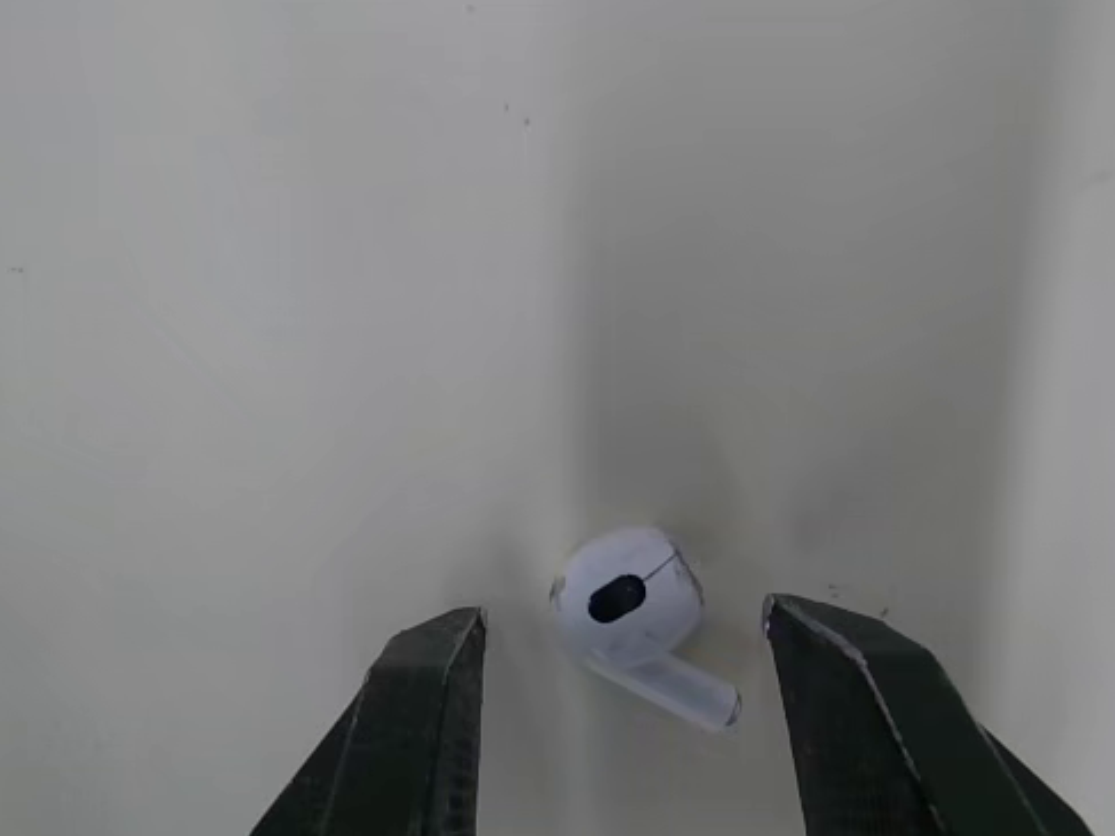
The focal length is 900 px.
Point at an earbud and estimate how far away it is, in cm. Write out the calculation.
Pixel: (628, 596)
Endpoints: (604, 537), (666, 707)
Size in pixels = √((666 − 604)² + (707 − 537)²) = 181 px
Physical size ≈ 2.1 cm
Depth = focal length × physical size ÷ size in pixels = 900 × 2.1 ÷ 181 = 10.4 cm
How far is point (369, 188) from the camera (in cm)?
9.0
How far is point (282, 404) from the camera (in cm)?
9.8
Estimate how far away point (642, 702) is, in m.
0.106
